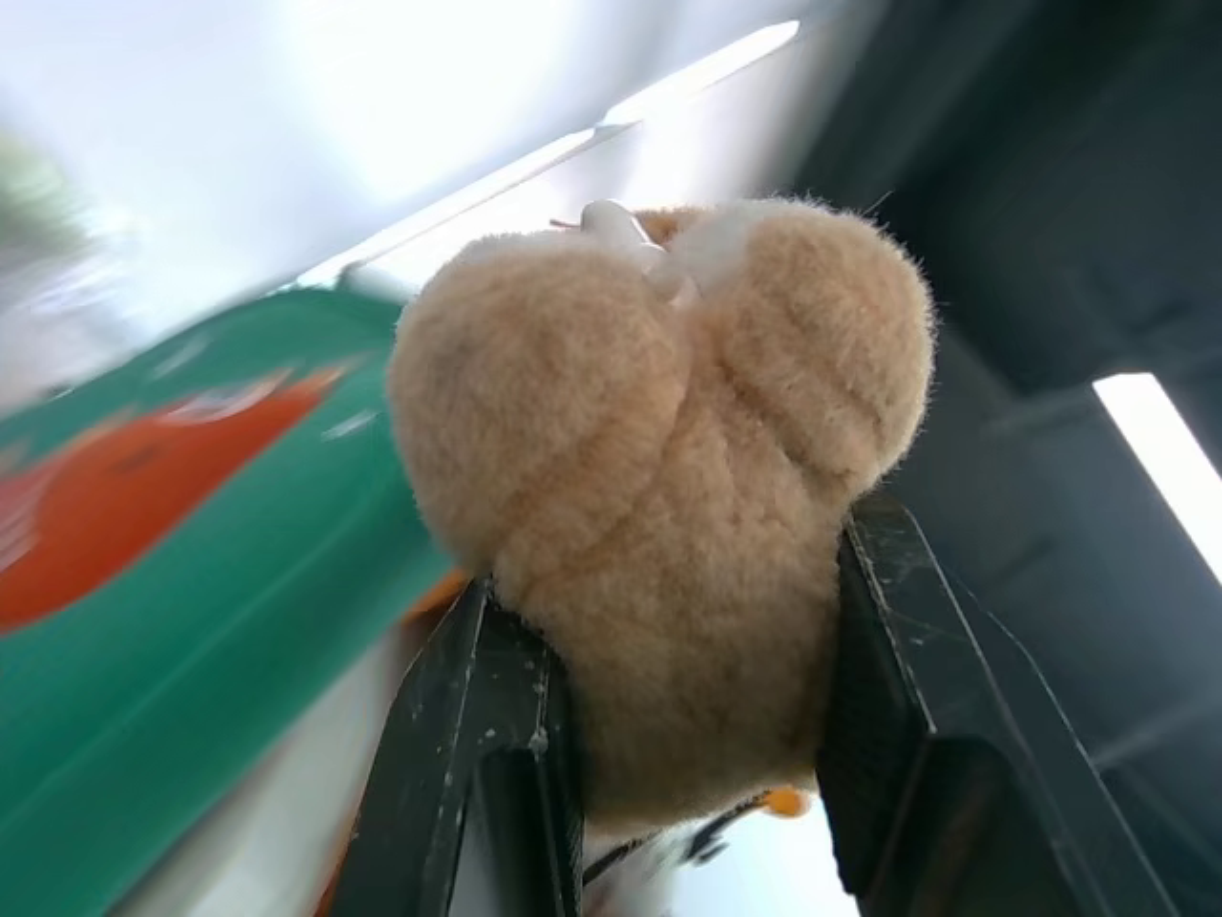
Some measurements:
| the plush toy span across | 4.8 cm |
| the plush toy distance from viewpoint | 6.8 cm |
